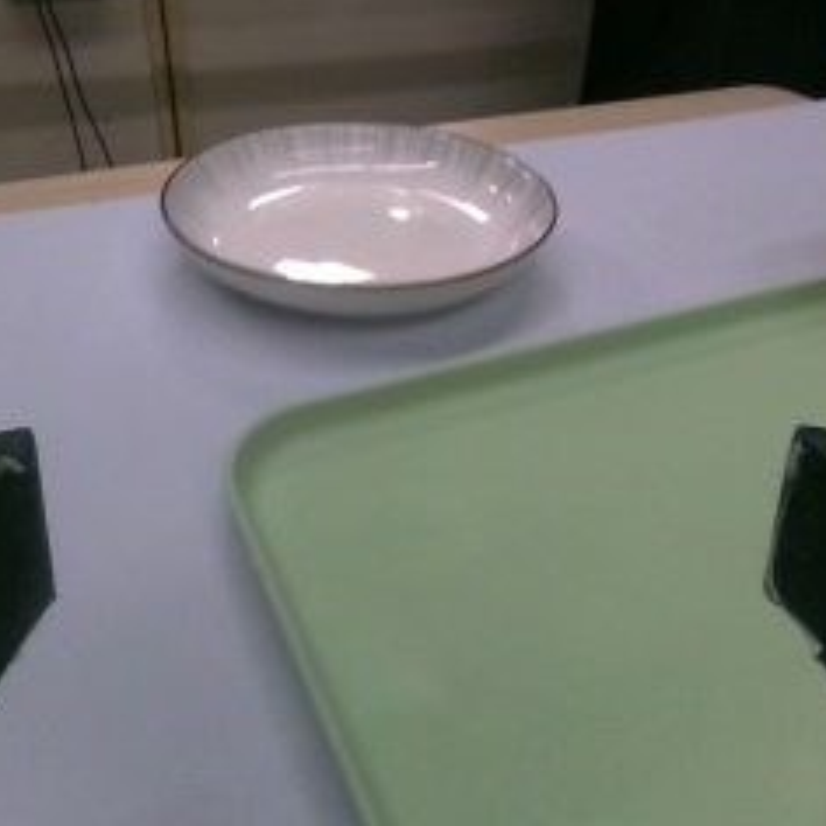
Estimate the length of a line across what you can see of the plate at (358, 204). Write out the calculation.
True size ≈ 17.5 cm
Edges: (166, 220), (554, 220)
Size in the image = 554 - 166 = 388 px
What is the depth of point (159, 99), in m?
1.449
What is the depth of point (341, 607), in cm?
21.1
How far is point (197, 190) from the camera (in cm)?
37.3
